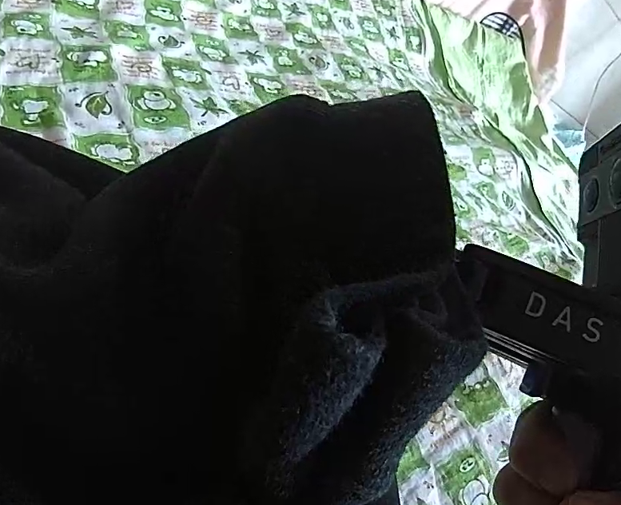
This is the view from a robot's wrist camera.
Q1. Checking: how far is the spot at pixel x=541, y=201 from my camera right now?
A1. ~56.6cm

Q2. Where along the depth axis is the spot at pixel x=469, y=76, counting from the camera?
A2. ~71.4cm

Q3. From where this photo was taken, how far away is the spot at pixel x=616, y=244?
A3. ~15.2cm

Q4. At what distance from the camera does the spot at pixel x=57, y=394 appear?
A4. ~10.6cm

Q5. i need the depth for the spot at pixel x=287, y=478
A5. ~9.0cm

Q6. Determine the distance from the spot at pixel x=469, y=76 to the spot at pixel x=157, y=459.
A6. ~74.8cm

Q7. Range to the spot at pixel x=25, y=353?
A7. ~10.5cm

